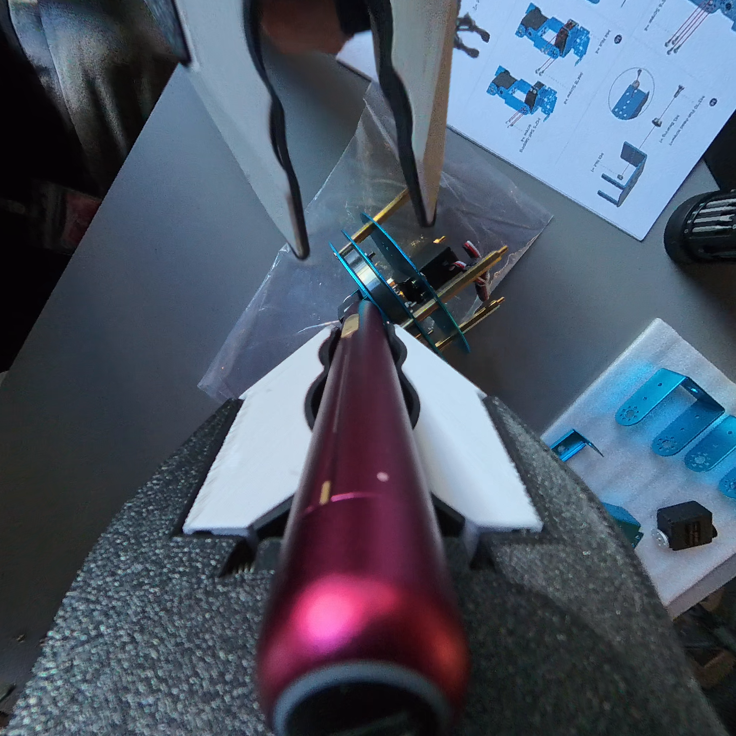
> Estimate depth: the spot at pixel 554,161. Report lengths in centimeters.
26.9
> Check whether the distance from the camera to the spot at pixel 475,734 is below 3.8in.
yes
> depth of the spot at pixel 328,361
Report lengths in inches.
4.5
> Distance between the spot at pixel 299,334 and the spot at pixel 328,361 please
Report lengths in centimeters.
20.0
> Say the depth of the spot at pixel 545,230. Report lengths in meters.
0.286
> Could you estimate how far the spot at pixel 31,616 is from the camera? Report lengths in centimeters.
40.2
